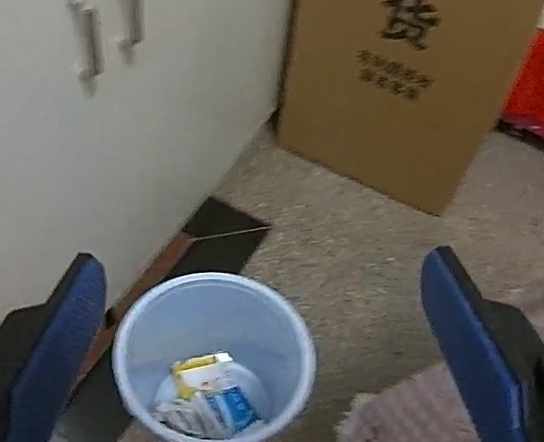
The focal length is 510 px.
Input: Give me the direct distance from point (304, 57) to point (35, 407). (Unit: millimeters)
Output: About 1005 mm, straight-line.
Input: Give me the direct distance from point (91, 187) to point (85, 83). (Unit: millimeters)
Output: About 160 mm, straight-line.
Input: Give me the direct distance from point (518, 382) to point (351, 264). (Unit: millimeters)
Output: About 979 mm, straight-line.
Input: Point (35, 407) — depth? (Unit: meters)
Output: Estimated at 0.077 m.
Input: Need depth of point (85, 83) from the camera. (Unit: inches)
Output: It's about 20.5 in away.
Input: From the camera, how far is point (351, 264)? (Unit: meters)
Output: I'd say 1.044 m.
